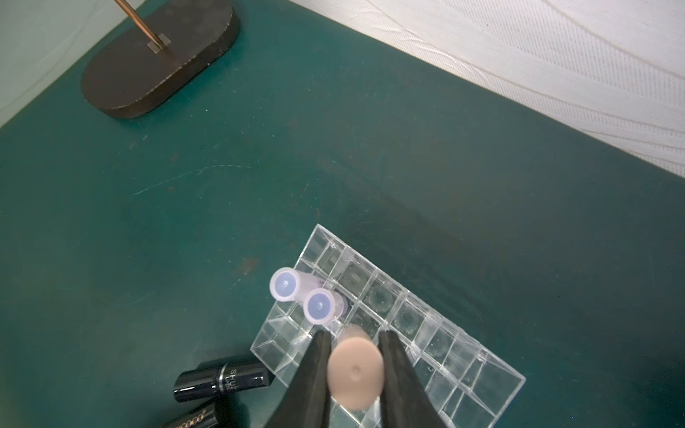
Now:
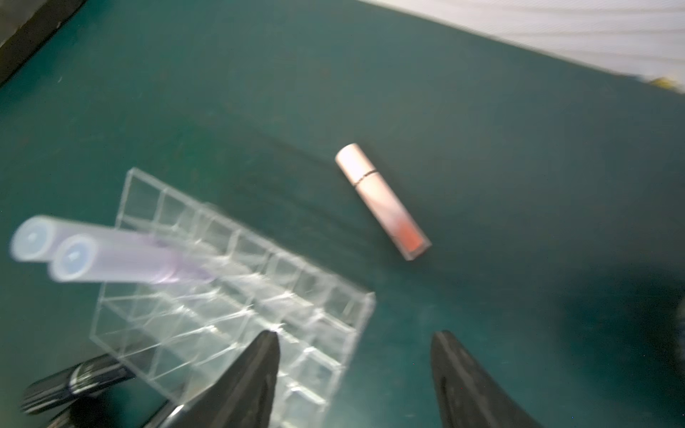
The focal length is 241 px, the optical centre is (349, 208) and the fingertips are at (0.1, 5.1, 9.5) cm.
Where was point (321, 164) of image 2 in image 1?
[429, 223]
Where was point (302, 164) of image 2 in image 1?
[414, 221]
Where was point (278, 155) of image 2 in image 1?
[394, 210]
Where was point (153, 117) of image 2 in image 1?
[284, 157]
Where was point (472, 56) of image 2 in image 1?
[566, 149]
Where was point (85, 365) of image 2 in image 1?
[229, 366]
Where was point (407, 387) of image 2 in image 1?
out of view
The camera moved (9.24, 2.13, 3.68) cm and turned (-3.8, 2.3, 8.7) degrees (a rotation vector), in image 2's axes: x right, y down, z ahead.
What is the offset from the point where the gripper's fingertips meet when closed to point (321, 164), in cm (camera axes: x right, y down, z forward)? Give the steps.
Same point in image 1: (429, 223)
Lens distortion: small
Without the rotation = (429, 223) rotated by (3.8, -2.3, -8.7) degrees = (419, 196)
Shift in x = 419 − 321 = 98 px
Pixels from centre = 419 − 349 = 70 px
Depth = (focal length × move right − pixels from centre × move ahead) / shift = (241 × 9.24 − 70 × 3.68) / 98 = (2226.84 − 257.6) / 98 = 1969.24 / 98 = 20.1 cm
Right of the camera ≈ -2.3 cm
Down from the camera ≈ -3.5 cm
From the fingertips = (right, down, depth) − fingertips = (-2.3, -3.5, 20.1) − (0.1, 5.1, 9.5) = (-2.4, -8.6, 10.6) cm
Would the fingertips close on that exact spot? no
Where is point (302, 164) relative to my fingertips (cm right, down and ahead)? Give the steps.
Same point in image 1: (414, 221)
Lens distortion: small
Without the rotation = (414, 221) rotated by (3.8, -2.3, -8.7) degrees = (404, 196)
Shift in x = 404 − 302 = 102 px
Pixels from centre = 404 − 349 = 55 px
Depth = (focal length × move right − pixels from centre × move ahead) / shift = (241 × 9.24 − 55 × 3.68) / 102 = (2226.84 − 202.4) / 102 = 2024.44 / 102 = 19.8 cm
Right of the camera ≈ -3.9 cm
Down from the camera ≈ -3.4 cm
From the fingertips = (right, down, depth) − fingertips = (-3.9, -3.4, 19.8) − (0.1, 5.1, 9.5) = (-4.0, -8.5, 10.3) cm
Would the fingertips close on that exact spot? no
